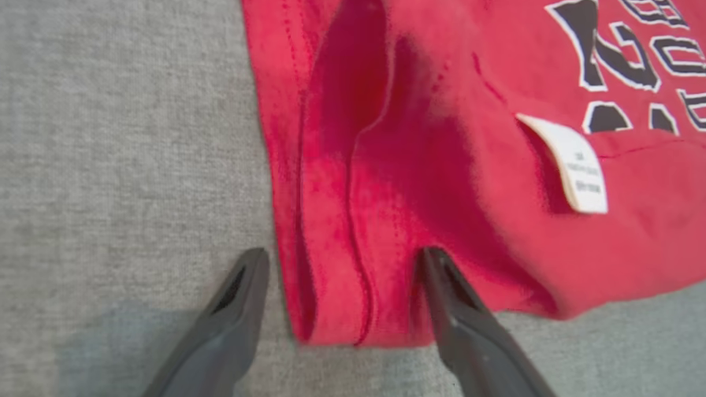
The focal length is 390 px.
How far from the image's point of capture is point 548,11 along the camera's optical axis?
6.78 inches

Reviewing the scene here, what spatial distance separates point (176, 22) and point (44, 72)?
0.115 ft

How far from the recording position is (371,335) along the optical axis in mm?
98

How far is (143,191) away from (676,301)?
23.5 cm

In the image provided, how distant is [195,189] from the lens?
0.313ft

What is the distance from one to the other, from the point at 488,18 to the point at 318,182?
0.105 meters

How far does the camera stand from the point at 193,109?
0.101 m

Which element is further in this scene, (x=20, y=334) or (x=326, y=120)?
(x=326, y=120)

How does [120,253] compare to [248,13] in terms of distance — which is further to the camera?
[248,13]

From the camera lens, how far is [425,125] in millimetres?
96

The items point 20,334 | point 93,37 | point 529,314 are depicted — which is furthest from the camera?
point 529,314

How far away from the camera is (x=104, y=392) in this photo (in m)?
0.076

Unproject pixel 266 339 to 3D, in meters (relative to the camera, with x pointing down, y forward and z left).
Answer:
(0.035, 0.093, 0.022)

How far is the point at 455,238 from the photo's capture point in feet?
0.357

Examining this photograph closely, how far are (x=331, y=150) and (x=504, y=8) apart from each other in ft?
0.356

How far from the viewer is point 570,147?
0.109m

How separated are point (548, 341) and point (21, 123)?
16.8 cm

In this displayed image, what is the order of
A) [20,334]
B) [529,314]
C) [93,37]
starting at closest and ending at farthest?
[20,334] → [93,37] → [529,314]

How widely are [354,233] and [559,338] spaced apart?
93mm

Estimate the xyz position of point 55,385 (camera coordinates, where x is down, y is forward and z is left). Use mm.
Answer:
(38, 72, 60)

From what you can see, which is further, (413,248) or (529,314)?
(529,314)

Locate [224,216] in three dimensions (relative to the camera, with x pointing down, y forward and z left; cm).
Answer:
(0.5, 9.6, 3.2)

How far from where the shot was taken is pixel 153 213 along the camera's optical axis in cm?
8.9
